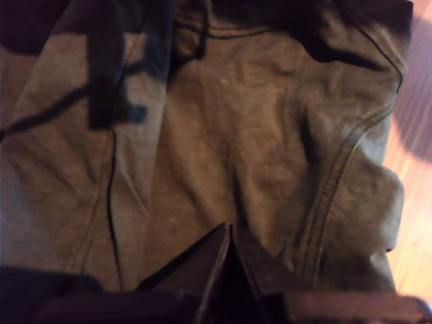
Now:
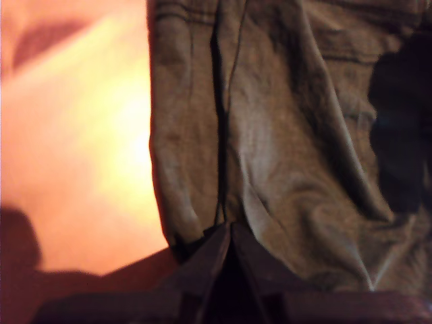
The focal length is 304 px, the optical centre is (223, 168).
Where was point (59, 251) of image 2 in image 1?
out of view
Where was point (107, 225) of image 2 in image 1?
out of view
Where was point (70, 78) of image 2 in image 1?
out of view
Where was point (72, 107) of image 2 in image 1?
out of view
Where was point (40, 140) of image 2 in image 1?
out of view
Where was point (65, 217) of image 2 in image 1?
out of view
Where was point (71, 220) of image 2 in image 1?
out of view
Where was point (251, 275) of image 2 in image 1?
on the gripper
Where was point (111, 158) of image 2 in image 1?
out of view
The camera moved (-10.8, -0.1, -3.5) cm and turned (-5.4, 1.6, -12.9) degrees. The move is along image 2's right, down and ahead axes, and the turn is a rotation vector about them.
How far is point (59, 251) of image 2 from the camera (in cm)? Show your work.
In image 1: out of view, so can't triangulate
Depth ≈ 10.8 cm
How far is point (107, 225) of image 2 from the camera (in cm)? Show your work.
In image 1: out of view, so can't triangulate
Depth ≈ 11.4 cm
